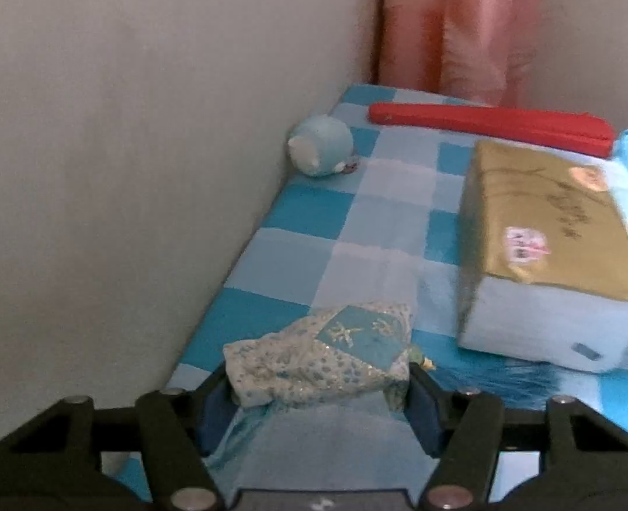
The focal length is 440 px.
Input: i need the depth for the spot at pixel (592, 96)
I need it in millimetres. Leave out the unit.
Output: 953
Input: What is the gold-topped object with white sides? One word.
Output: Box
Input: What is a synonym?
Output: A synonym is a word that means the same or nearly the same as another word.
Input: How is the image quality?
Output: Somewhat soft and grainy
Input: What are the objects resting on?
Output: A blue and white checkered cloth
